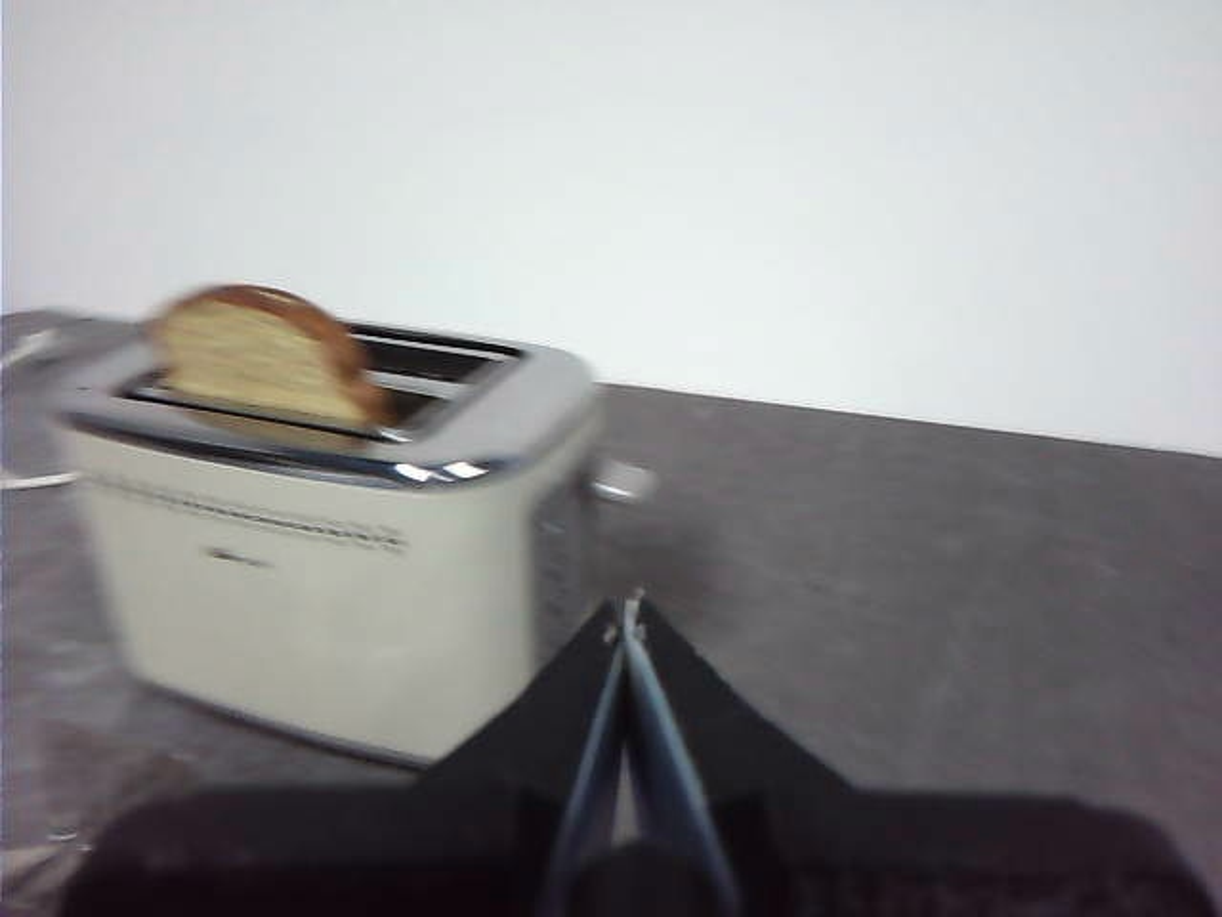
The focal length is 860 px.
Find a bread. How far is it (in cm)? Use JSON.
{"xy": [258, 360], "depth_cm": 38.2}
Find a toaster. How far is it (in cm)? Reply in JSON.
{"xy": [323, 553], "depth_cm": 37.5}
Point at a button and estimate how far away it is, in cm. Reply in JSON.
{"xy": [623, 484], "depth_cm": 43.1}
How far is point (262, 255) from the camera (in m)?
0.957
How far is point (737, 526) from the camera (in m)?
0.649
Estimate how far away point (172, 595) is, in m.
0.427
